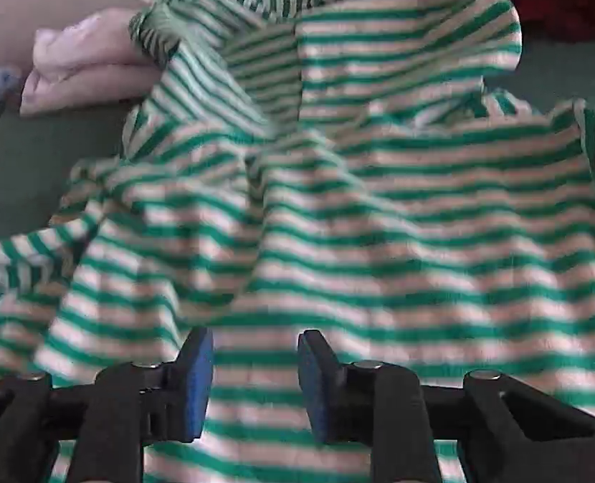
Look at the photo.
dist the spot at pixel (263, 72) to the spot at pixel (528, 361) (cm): 29.2
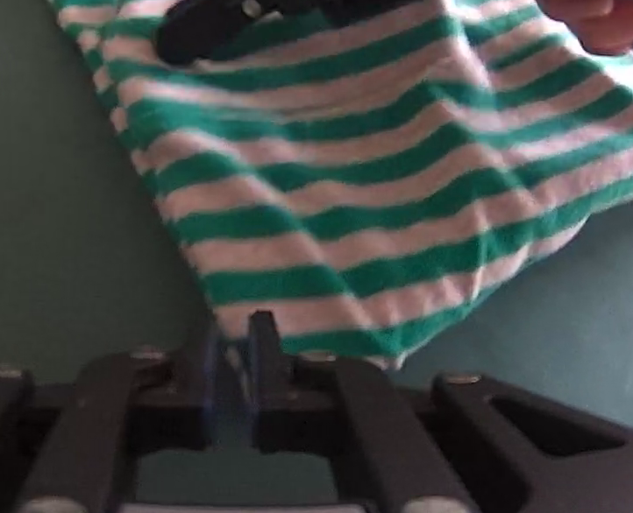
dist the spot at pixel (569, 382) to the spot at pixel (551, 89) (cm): 11.7
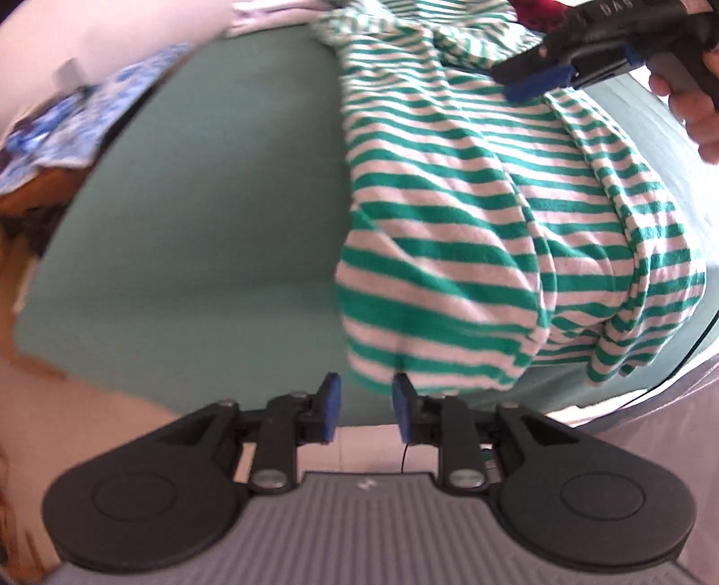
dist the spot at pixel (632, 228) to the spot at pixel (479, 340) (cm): 13.8
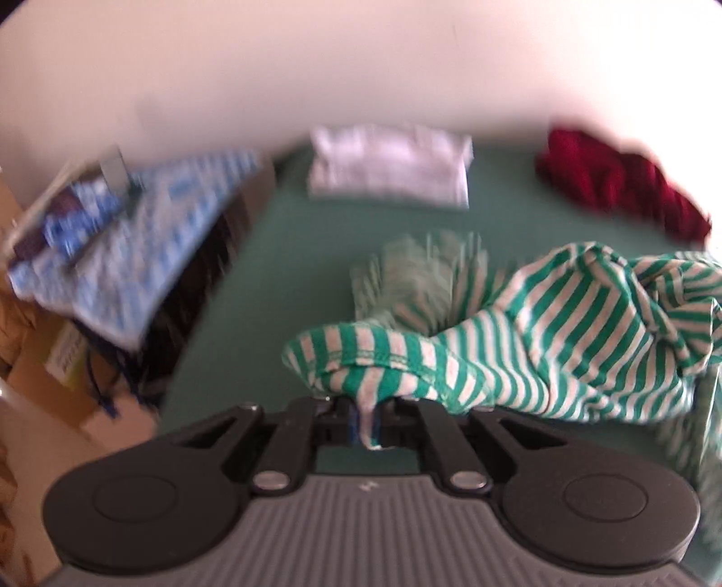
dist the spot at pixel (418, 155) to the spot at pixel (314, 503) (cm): 46.0
